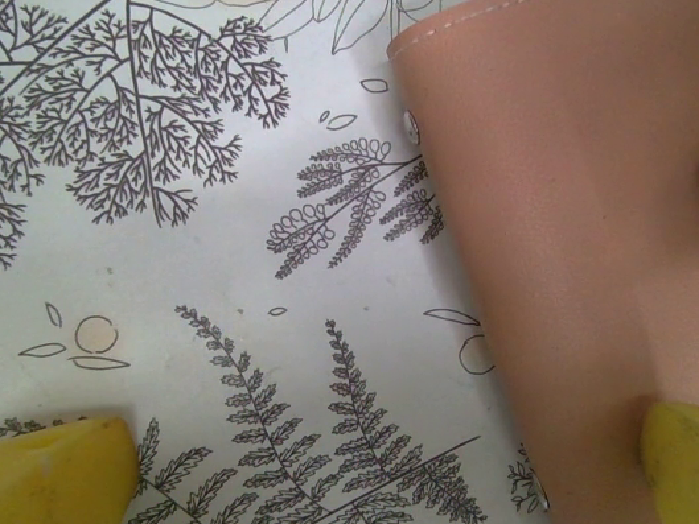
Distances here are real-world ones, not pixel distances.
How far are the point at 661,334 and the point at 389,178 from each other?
2.28 inches

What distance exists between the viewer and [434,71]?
3.45 inches

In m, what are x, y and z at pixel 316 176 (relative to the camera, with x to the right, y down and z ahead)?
(-0.006, -0.017, 0.102)

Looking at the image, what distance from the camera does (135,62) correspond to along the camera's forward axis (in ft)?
0.33

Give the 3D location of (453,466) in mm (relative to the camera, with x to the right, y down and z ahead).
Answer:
(21, 40, 101)

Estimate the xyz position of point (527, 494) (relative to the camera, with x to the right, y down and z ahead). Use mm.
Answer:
(36, 46, 102)

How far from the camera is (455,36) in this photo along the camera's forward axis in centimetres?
8.7

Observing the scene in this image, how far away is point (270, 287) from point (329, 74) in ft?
0.14

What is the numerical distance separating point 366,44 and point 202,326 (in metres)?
0.07

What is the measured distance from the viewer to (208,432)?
0.324 ft

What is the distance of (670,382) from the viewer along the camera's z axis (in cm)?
9.0

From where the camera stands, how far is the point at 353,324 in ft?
0.33

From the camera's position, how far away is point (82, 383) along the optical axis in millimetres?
98

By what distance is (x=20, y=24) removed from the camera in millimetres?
99

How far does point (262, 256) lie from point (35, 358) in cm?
4.5

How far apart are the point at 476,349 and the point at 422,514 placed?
0.03 meters

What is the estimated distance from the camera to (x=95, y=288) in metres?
0.10

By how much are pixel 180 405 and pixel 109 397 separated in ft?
0.04
